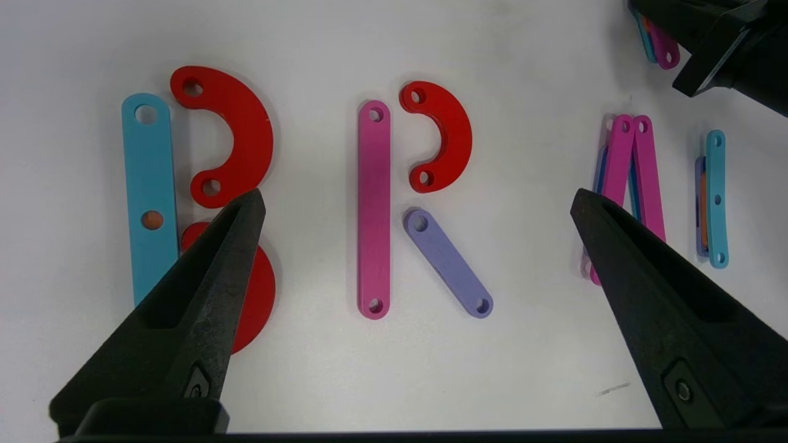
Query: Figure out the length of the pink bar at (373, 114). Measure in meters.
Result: 0.129 meters.
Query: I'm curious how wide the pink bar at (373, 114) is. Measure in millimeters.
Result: 19 millimeters.
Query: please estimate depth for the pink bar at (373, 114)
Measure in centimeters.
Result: 24.0 centimeters.
